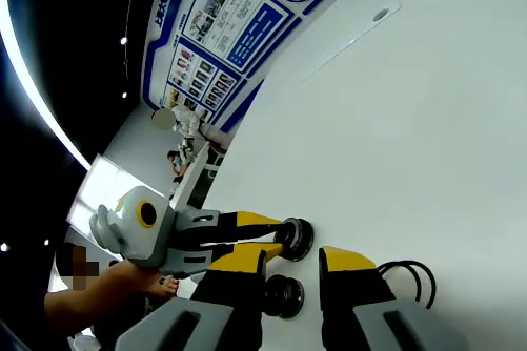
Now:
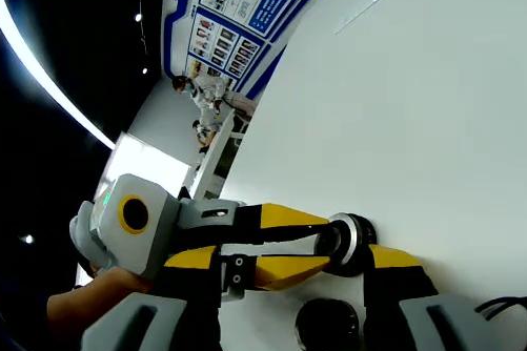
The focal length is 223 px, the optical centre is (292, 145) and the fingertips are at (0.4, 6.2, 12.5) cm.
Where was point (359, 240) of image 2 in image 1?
[301, 234]
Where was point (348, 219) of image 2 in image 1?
[295, 221]
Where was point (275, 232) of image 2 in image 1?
[246, 230]
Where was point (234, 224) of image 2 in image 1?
[217, 225]
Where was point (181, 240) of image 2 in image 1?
[177, 238]
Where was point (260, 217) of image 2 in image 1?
[236, 220]
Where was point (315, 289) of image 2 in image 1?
[272, 269]
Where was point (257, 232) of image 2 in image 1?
[233, 232]
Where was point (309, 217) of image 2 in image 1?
[270, 220]
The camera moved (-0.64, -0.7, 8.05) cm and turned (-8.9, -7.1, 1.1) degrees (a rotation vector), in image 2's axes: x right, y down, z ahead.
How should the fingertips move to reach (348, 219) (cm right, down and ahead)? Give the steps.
Same point in image 1: (295, 221)
Lens distortion: small
Without the rotation = (295, 221) rotated by (8.9, 7.1, -1.1) degrees = (323, 184)
Disparity in y = 184 - 219 = -35 px
Pixels from centre = 184 - 145 = 39 px
Depth = (focal length × move down - pixels from centre × move ahead) / disparity = (223 × (-0.7) - 39 × 8.05) / (-35) = (-156.1 - 313.95) / (-35) = -470.05 / (-35) = 13.4 cm
Right of the camera ≈ 3.6 cm
Down from the camera ≈ 4.7 cm
Offset = (right, down, depth) - fingertips = (3.6, 4.7, 13.4) - (0.4, 6.2, 12.5) = (3.2, -1.5, 0.9) cm
Between the fingers? maybe
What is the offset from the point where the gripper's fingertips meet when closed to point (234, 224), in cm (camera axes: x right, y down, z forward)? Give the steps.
Same point in image 1: (217, 225)
Lens distortion: too large to triangulate
Depth ≈ 15.0 cm
Right of the camera ≈ -4.2 cm
Down from the camera ≈ 5.7 cm
Offset = (right, down, depth) - fingertips = (-4.2, 5.7, 15.0) - (0.4, 6.2, 12.5) = (-4.6, -0.5, 2.5) cm
Between the fingers? no
